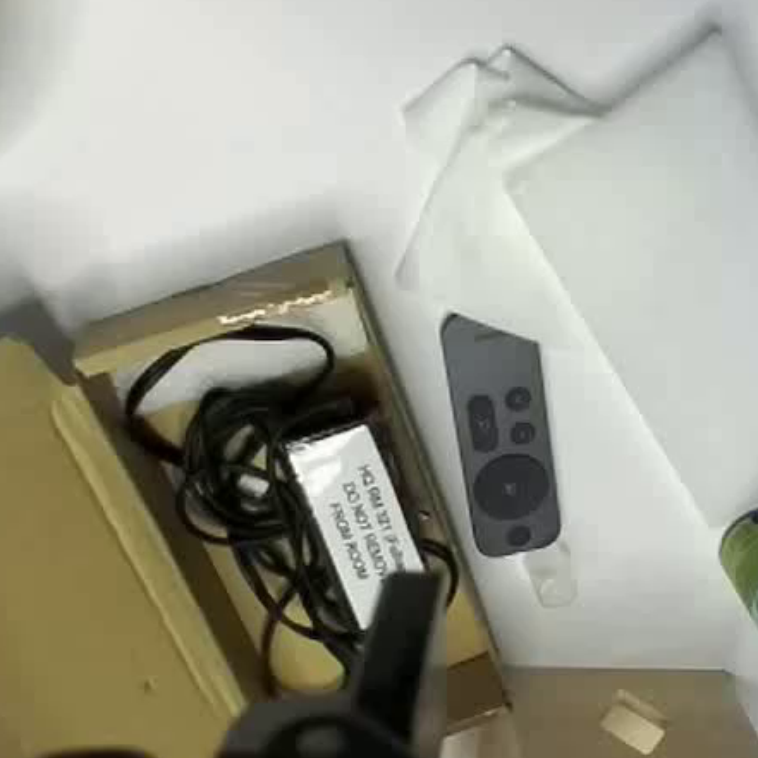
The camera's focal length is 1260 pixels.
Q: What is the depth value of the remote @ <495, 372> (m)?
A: 0.611
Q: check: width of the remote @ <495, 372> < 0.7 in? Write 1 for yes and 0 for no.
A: 0
